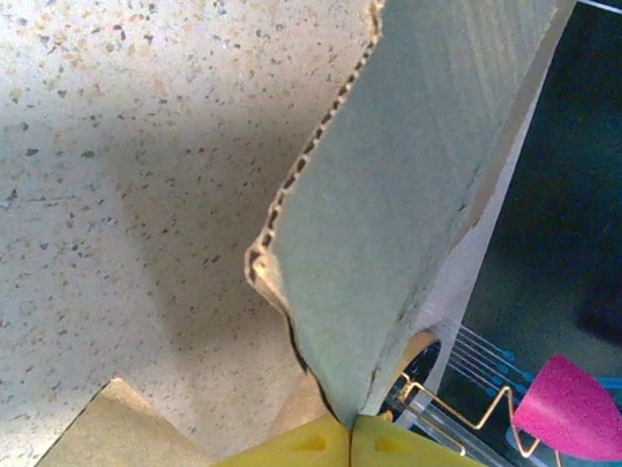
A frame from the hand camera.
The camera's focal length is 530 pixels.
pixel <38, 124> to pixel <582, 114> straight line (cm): 49.6
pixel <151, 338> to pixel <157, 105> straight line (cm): 11.8
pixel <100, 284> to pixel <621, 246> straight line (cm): 53.7
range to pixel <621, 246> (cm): 54.8
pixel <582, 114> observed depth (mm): 506
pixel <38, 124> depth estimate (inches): 6.6
